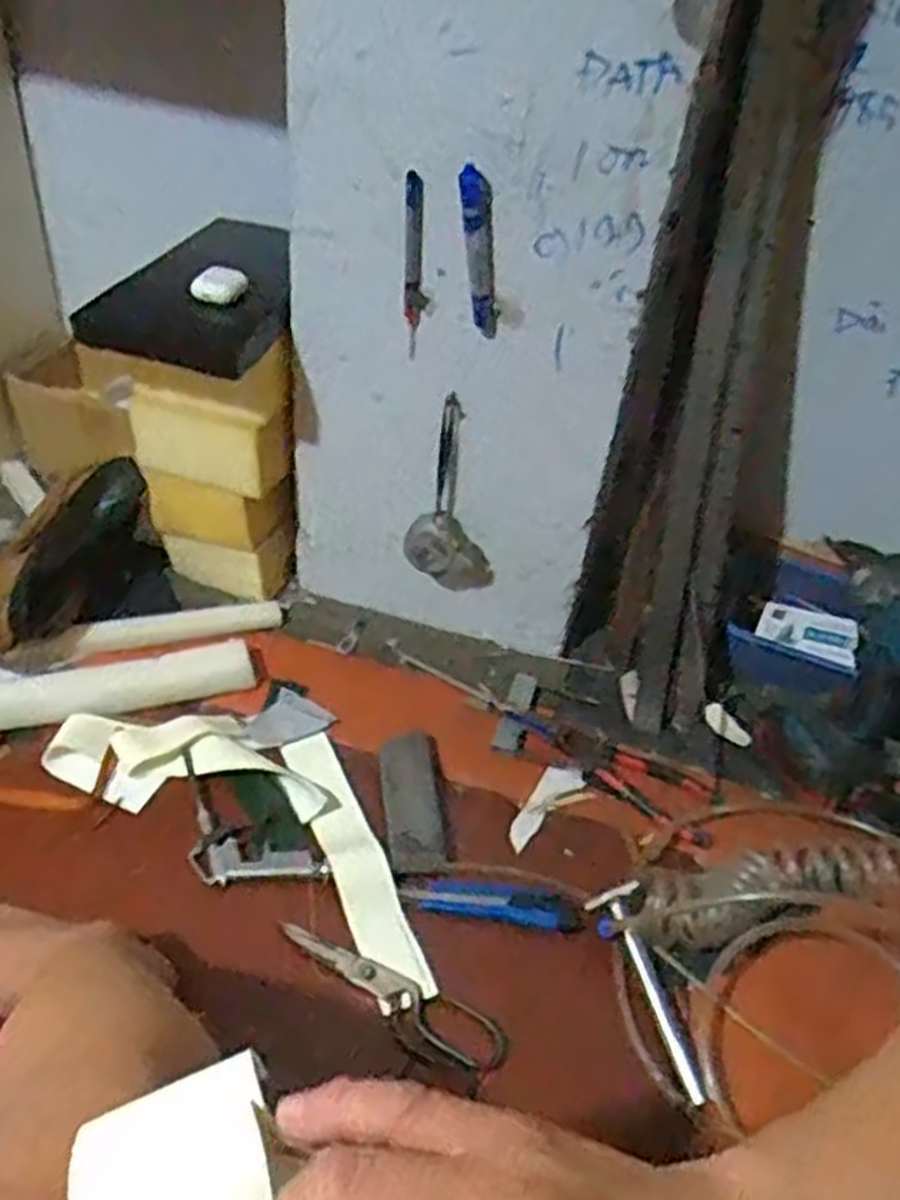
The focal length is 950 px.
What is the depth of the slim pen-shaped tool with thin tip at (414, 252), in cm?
81.2
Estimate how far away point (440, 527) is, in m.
0.918
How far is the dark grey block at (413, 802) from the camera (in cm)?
87.4
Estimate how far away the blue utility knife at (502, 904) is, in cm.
81.0
